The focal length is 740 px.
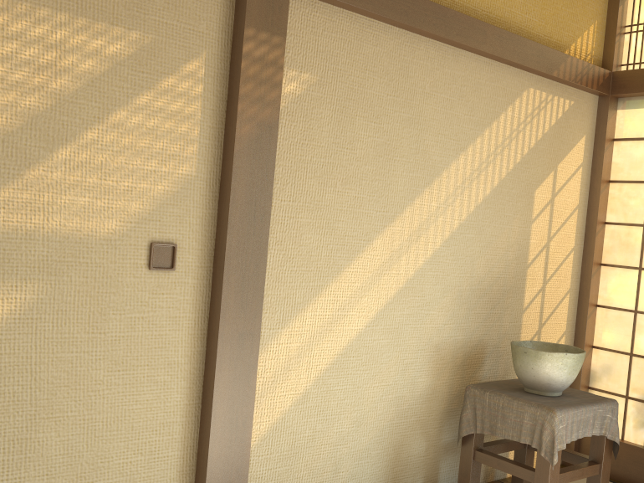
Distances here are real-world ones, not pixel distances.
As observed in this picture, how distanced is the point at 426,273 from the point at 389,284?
24 cm

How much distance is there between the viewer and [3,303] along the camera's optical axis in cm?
240

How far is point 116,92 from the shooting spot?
2.58 m

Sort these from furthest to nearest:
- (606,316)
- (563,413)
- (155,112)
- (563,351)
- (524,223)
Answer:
(606,316)
(524,223)
(563,351)
(563,413)
(155,112)

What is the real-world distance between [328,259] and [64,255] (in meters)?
1.11

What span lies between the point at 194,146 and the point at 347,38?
2.85 feet

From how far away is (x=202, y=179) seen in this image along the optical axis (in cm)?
280

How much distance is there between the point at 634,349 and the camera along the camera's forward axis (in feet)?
13.7

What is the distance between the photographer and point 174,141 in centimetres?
272

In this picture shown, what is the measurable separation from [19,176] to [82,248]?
306 mm

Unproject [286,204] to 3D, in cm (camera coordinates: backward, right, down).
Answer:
(-303, -14, -15)

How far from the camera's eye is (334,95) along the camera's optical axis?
3145 millimetres

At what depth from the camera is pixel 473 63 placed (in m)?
3.66

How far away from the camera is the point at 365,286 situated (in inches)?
131

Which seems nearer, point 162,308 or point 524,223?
point 162,308

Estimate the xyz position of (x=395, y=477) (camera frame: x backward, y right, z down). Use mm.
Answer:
(-3540, 352, 1135)

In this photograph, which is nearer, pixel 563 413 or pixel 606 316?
pixel 563 413

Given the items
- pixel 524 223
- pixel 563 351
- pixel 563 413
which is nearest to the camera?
pixel 563 413

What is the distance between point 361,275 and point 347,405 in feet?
1.92

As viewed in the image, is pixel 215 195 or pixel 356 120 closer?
pixel 215 195

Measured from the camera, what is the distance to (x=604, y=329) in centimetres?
435

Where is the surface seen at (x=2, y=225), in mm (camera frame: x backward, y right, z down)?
(-2385, -999, -49)

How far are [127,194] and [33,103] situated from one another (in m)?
0.42
